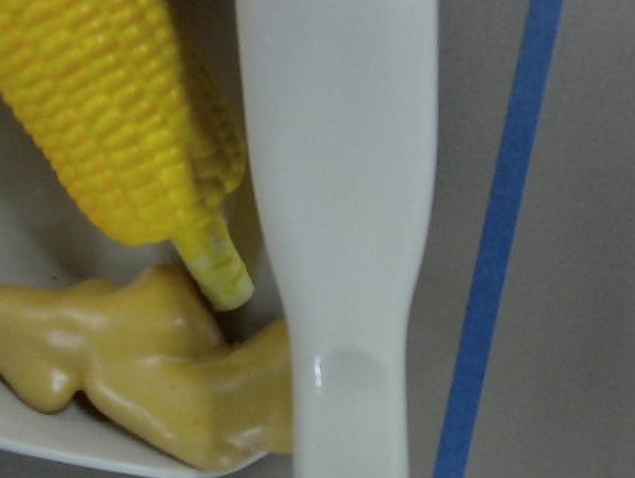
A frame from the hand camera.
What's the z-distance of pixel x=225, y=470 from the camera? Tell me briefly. About 7.3 inches.
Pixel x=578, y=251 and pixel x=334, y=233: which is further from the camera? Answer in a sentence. Pixel x=578, y=251 is further away.
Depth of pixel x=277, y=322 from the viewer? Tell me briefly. Depth: 7.4 inches.
